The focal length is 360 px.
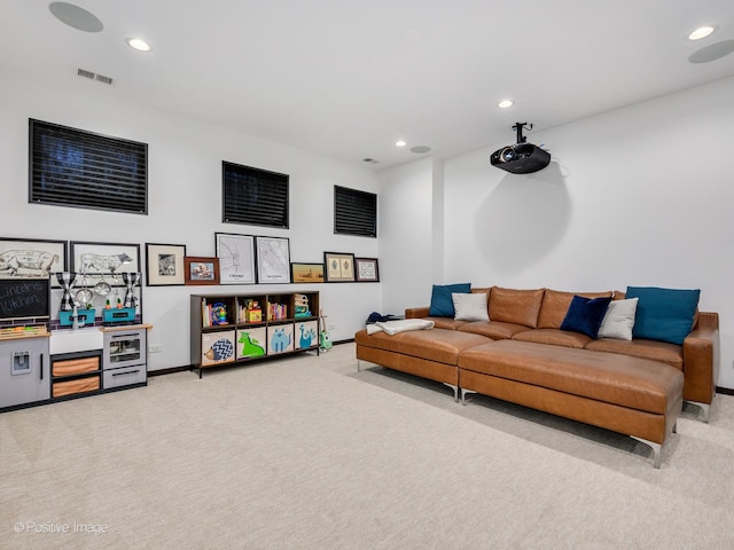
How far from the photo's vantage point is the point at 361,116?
4.30m

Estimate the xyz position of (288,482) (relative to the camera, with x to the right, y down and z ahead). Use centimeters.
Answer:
(-43, 115, 201)

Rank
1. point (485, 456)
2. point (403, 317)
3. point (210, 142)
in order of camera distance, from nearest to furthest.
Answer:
point (485, 456)
point (210, 142)
point (403, 317)

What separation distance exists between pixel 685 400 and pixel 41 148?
6.07m

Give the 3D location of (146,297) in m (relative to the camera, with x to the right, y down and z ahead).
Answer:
(-2.45, 0.25, 4.04)

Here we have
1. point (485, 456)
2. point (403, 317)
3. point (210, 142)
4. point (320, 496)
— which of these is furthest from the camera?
point (403, 317)

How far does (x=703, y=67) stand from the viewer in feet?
10.7

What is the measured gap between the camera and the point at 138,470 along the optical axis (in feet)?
6.98

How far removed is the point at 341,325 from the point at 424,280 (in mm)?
1536

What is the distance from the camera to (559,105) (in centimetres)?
401

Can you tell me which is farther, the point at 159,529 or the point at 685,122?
the point at 685,122

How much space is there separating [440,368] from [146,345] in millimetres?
2958

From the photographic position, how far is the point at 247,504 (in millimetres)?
1820

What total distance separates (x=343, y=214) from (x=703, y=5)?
454 centimetres

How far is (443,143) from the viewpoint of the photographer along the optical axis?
204 inches

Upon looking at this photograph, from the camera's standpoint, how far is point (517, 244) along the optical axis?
4949 mm

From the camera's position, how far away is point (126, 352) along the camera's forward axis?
363 centimetres

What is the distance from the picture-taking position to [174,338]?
4.24m

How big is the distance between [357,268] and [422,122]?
2601 millimetres

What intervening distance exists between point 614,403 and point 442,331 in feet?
5.98

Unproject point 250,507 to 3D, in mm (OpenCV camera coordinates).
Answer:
(-577, 1151, 1804)

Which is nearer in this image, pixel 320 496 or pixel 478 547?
pixel 478 547

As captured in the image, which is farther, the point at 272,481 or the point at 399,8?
the point at 399,8
